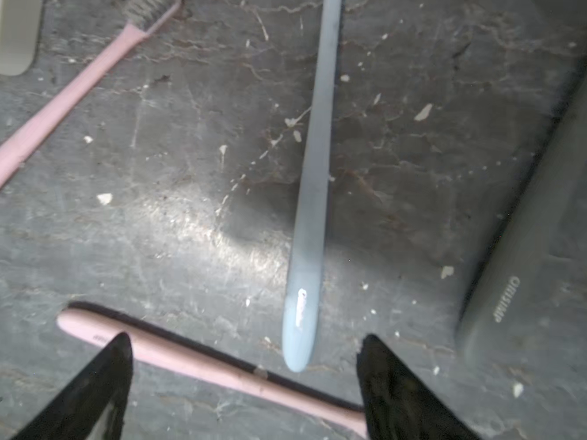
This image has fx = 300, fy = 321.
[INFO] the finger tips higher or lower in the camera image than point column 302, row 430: higher
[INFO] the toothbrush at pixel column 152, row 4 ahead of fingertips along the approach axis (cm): 6.8
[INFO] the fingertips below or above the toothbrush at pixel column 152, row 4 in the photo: below
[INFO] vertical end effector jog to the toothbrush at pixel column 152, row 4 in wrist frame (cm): 9.2 up
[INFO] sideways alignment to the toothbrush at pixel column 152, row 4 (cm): 3.9 to the left
